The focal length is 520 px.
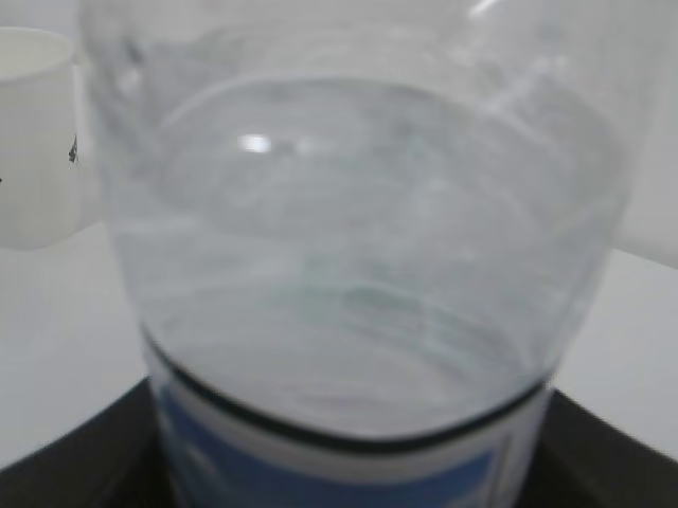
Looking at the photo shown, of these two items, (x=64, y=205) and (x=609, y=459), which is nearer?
(x=609, y=459)

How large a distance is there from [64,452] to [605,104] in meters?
0.379

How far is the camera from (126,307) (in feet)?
0.995

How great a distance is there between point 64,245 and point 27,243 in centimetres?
2.1

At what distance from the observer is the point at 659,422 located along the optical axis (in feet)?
0.886

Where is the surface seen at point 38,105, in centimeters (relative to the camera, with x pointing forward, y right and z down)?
(28.4, -16.4, -7.0)

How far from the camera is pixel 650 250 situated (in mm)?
401

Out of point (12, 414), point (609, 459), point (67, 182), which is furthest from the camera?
point (67, 182)

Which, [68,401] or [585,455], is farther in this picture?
[68,401]

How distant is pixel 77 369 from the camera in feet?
0.869

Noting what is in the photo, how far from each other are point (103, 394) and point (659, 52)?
38.2 cm

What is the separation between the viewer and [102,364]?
0.882 ft

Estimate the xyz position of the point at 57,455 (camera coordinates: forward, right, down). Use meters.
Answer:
(0.067, -0.036, 0.028)

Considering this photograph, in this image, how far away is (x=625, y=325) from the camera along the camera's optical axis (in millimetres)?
329

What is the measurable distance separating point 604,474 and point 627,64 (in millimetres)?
346

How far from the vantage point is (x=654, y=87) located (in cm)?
34.5

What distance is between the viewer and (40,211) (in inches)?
12.58

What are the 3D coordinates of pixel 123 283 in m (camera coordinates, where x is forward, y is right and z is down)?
(0.319, -0.133, 0.030)

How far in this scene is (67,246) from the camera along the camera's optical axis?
342 mm

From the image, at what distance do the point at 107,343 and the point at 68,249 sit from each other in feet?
0.301

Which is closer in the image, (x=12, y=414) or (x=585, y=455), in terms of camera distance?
(x=585, y=455)

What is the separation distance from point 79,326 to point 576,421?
0.278m

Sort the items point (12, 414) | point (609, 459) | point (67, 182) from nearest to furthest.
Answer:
point (609, 459)
point (12, 414)
point (67, 182)
